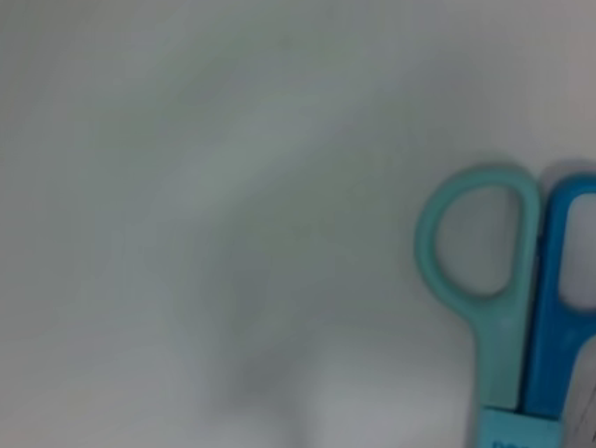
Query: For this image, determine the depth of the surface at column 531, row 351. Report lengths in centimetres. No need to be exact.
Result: Roughly 19 cm
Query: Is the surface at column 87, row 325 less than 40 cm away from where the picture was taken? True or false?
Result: True
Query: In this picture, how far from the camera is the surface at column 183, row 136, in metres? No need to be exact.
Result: Roughly 0.20 m
